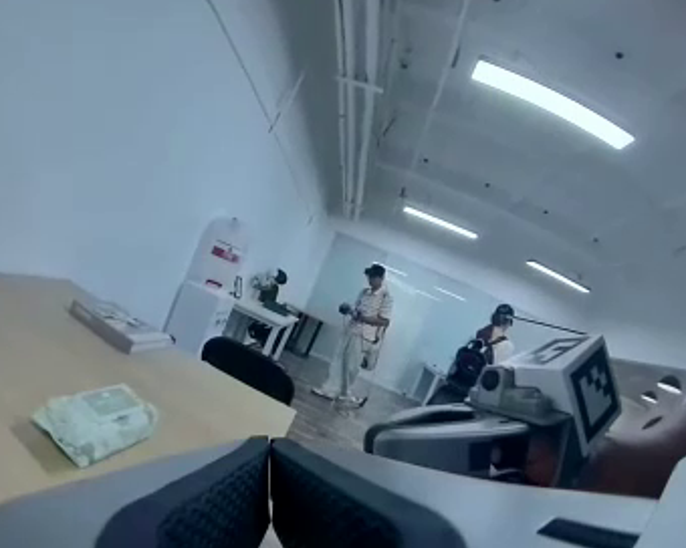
(1) Looking at this photo, what's the depth of the point at (327,152)? Tell me briefly.
Solution: Roughly 4.05 m.
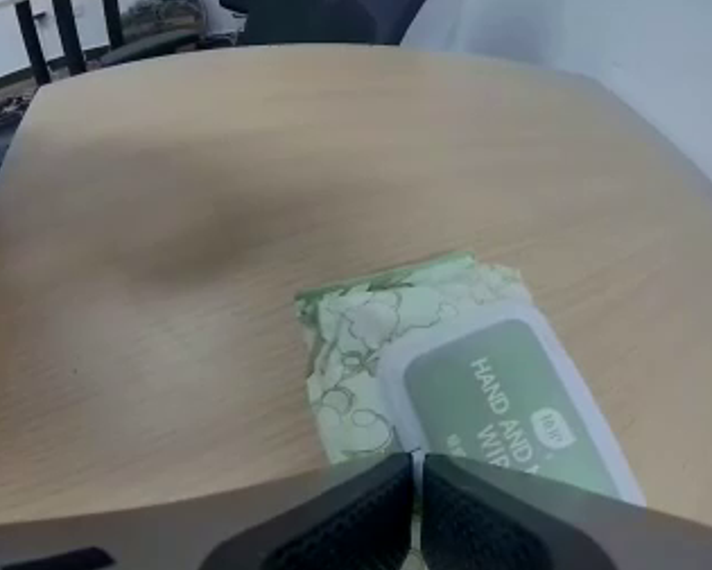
(2) Looking at this photo, what's the depth of the point at (170,78)? Tell me briefly.
Solution: Roughly 0.32 m.
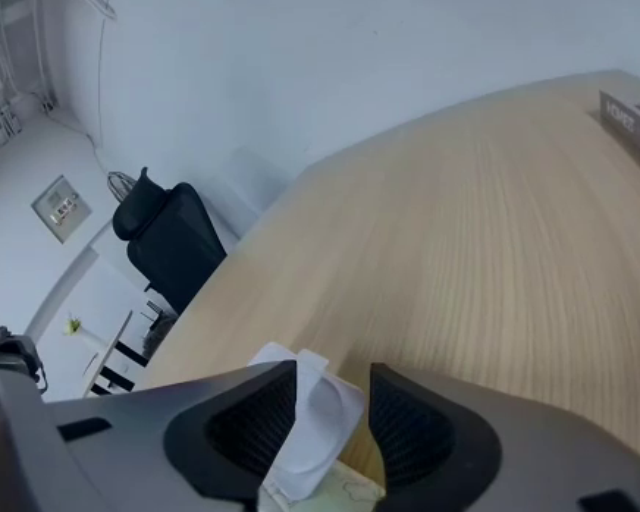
(3) Looking at this photo, what's the depth of the point at (298,232)? Tell me briefly.
Solution: Roughly 0.40 m.
